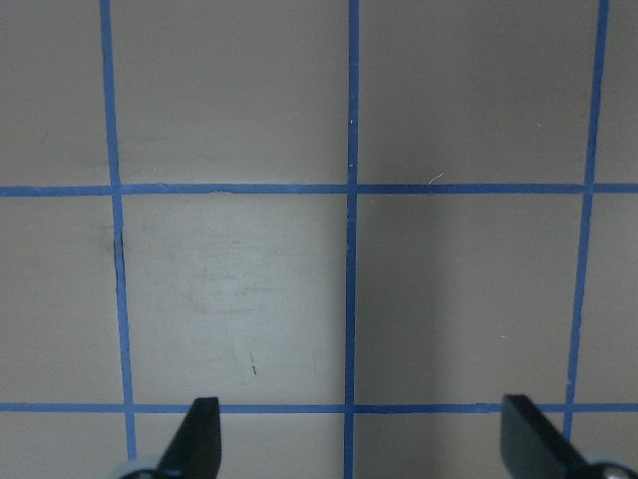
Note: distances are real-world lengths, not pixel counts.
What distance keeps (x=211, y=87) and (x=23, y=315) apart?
0.314 metres

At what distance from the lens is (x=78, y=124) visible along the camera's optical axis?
0.461m

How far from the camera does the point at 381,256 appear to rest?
0.481m

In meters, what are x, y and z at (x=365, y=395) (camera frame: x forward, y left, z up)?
(0.502, -0.046, -0.171)

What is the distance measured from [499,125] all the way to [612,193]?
137 mm

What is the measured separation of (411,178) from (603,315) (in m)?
0.254

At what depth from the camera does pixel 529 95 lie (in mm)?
457

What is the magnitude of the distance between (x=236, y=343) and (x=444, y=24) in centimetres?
38.6

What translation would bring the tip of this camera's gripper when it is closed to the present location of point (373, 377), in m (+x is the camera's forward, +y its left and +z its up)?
(0.339, -0.042, -0.092)

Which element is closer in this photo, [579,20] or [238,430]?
[579,20]

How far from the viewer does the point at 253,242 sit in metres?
0.479

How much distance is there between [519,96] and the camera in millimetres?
458

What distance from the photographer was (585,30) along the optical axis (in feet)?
1.472

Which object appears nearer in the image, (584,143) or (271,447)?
(584,143)

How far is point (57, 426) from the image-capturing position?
507 millimetres

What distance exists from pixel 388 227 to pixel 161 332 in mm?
265

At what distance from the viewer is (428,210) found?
0.474 m

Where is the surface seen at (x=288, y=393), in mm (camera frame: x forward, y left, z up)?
(502, 38, -169)

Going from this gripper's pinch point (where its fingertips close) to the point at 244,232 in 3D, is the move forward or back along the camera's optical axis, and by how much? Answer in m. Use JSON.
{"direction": "forward", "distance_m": 0.316}

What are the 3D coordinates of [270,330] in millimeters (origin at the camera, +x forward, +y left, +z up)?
(492, 56, -98)

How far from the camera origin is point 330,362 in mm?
497

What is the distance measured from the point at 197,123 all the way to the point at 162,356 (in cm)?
24.9

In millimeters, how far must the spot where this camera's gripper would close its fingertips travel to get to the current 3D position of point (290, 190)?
330

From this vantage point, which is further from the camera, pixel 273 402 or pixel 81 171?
pixel 273 402

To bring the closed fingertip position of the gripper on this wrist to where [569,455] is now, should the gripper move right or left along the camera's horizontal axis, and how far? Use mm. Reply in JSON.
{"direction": "right", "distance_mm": 48}
